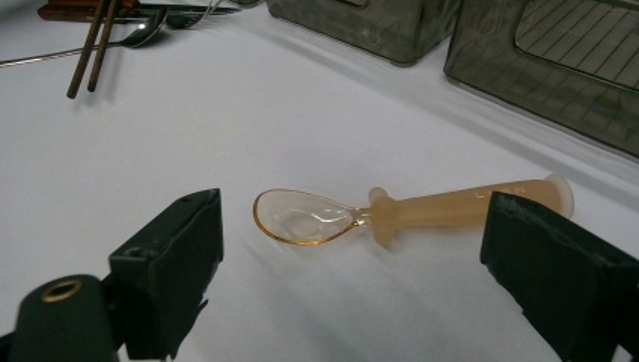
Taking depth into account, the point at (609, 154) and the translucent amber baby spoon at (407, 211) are 109 mm apart.
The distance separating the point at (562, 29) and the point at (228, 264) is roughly 189 mm.
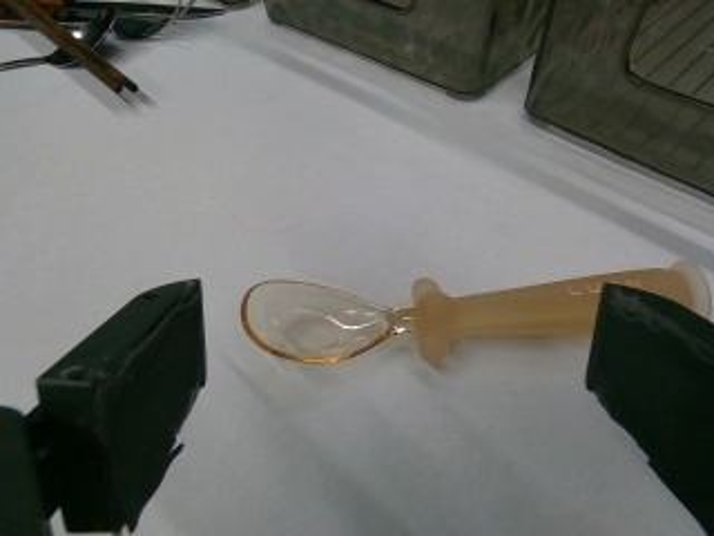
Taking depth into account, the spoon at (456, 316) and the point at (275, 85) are 161 mm apart.
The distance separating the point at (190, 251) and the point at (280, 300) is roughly 42 mm.
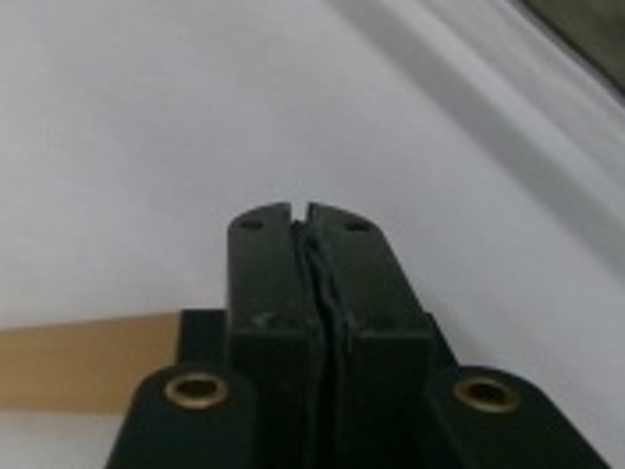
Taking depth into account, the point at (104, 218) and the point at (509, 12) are 93 mm apart.
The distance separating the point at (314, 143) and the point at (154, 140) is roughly 30 mm.
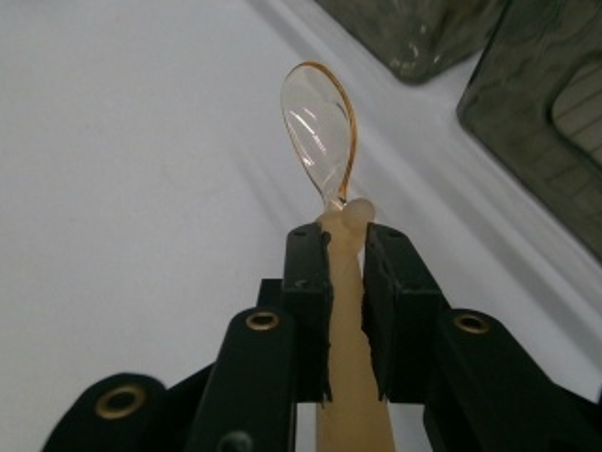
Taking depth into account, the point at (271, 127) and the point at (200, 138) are 32 mm apart.
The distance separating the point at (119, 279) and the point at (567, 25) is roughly 169 mm.
